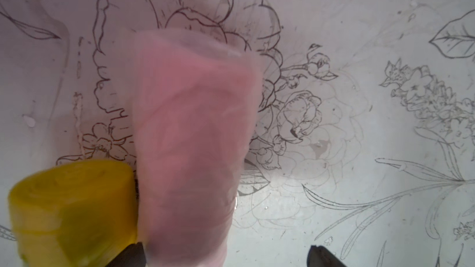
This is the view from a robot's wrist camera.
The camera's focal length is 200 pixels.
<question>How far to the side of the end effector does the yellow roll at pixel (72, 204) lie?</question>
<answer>My estimate is 2.5 inches left.</answer>
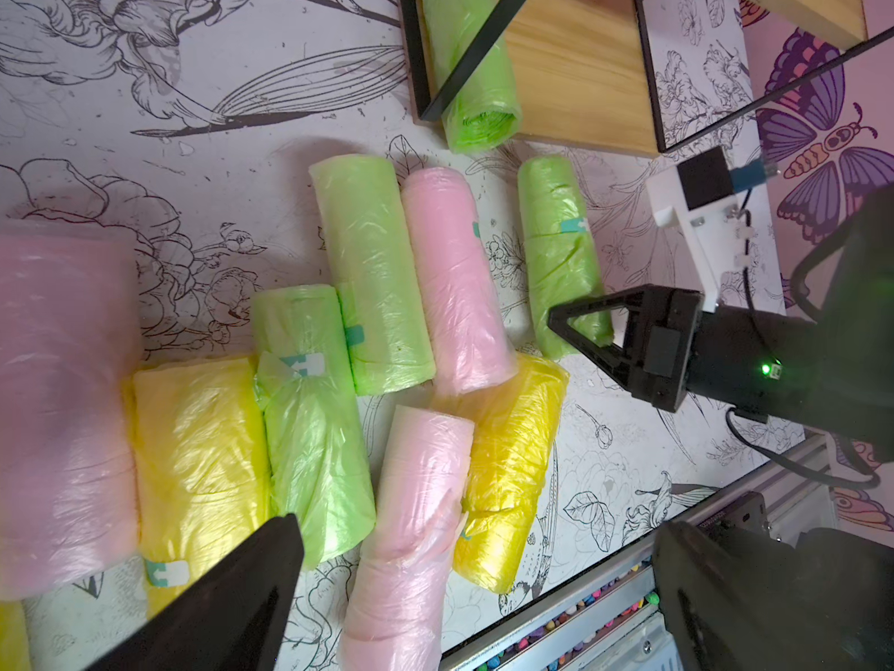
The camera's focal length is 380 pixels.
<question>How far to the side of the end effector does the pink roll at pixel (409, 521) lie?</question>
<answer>My estimate is 1.6 inches left.</answer>
